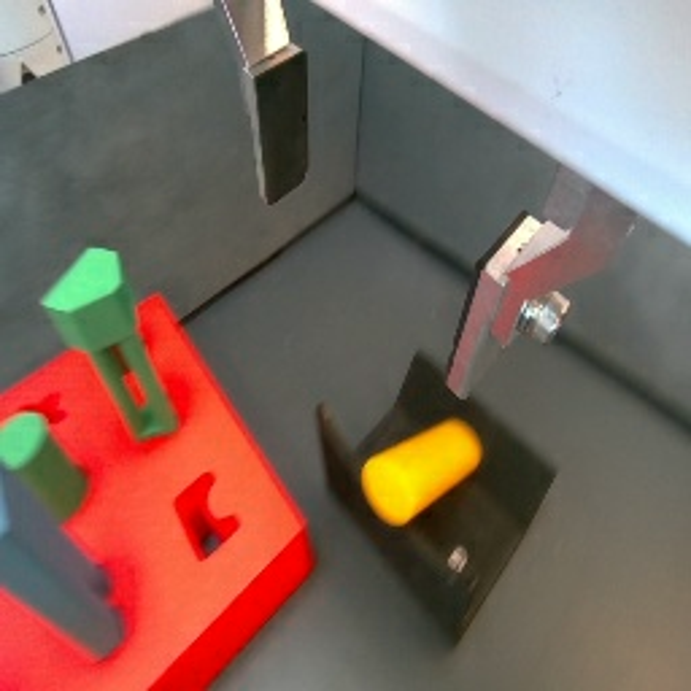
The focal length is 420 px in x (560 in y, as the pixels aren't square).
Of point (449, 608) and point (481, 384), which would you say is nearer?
point (449, 608)

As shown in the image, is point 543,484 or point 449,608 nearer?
point 449,608

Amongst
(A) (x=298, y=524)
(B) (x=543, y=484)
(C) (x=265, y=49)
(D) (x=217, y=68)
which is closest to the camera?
(C) (x=265, y=49)

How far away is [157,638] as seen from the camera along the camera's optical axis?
22.9 cm

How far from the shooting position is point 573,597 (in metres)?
0.269

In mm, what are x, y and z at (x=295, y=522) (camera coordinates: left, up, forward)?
(26, -80, 259)

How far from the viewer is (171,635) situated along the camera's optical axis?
0.229 metres

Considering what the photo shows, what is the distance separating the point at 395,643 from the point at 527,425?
0.548 feet

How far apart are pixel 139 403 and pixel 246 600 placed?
0.144 m

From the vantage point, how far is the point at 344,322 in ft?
1.369

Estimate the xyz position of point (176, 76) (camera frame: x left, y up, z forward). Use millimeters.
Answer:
(166, 211, 433)

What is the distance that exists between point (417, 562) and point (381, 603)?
1.93 inches

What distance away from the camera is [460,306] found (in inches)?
16.35

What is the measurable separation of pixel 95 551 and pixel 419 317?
30.0 centimetres

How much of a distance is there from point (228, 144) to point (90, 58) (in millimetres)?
137

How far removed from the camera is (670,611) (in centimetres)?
26.0

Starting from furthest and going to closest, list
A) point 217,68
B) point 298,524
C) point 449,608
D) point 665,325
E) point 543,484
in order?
1. point 217,68
2. point 665,325
3. point 543,484
4. point 298,524
5. point 449,608

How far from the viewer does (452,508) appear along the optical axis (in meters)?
0.300

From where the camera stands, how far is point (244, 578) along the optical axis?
9.55 inches

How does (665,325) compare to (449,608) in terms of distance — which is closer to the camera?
(449,608)

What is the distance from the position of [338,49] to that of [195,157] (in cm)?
21.1

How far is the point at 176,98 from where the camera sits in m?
0.432

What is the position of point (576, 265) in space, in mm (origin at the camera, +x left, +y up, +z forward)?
(-53, 14, 93)
